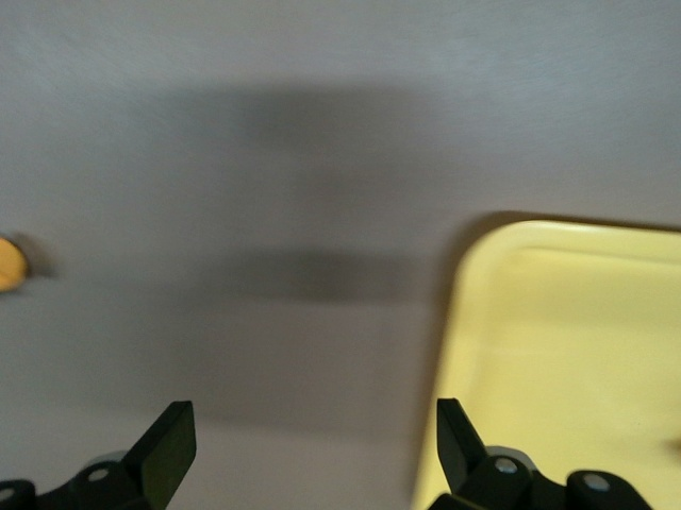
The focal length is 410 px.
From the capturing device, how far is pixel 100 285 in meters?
0.299

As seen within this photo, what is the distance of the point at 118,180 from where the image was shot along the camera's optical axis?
26.6 cm

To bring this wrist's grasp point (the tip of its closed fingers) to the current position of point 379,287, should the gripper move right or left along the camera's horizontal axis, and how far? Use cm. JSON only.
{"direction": "right", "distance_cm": 3.4}

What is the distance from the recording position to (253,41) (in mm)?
224

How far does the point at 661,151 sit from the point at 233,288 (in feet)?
0.862

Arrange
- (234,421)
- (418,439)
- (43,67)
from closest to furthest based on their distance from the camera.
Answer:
(43,67), (418,439), (234,421)

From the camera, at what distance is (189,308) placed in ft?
0.968

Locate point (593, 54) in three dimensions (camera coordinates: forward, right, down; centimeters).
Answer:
(20.2, 12.4, -10.0)

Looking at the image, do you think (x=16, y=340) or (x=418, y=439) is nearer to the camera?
(x=418, y=439)

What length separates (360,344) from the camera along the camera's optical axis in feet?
0.933

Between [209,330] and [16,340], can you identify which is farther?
[16,340]

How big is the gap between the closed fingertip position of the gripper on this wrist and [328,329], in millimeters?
120

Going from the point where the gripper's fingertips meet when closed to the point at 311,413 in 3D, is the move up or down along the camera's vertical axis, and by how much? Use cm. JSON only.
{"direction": "down", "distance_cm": 6.0}

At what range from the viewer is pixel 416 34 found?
0.691 ft

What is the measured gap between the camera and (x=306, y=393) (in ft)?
1.008

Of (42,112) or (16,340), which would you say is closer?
(42,112)

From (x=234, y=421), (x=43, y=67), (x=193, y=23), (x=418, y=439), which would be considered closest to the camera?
(x=193, y=23)

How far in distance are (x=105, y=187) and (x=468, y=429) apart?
0.861 feet

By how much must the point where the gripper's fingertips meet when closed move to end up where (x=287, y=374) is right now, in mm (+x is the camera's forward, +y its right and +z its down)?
(139, -30, 27)

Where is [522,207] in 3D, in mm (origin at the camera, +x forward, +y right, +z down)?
(234, 102, -28)

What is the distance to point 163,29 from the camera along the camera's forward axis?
22.8 centimetres

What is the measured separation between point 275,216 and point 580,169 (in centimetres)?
17.7

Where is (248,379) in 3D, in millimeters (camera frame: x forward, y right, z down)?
(311, -71, 93)

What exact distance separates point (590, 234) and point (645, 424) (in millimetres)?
154

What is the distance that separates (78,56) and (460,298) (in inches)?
10.50

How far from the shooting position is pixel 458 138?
0.226m

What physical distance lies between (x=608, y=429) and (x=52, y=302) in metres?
0.414
